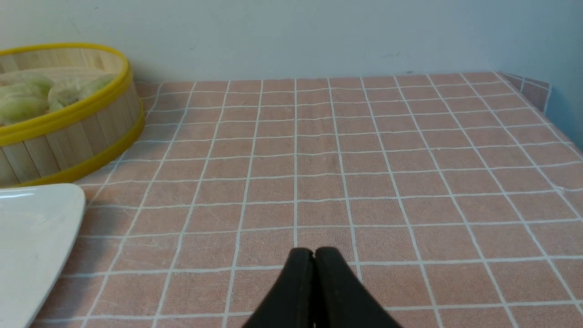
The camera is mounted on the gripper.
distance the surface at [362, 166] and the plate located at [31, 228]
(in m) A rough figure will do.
Roughly 0.31 m in a straight line.
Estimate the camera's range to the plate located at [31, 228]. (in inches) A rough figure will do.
I'd say 14 in.
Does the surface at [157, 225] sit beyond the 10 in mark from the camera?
yes
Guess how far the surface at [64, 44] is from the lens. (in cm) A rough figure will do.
56 cm, roughly.
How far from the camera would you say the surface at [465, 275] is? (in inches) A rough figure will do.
Estimated at 12 in.
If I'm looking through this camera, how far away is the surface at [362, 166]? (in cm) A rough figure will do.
The depth is 42 cm.
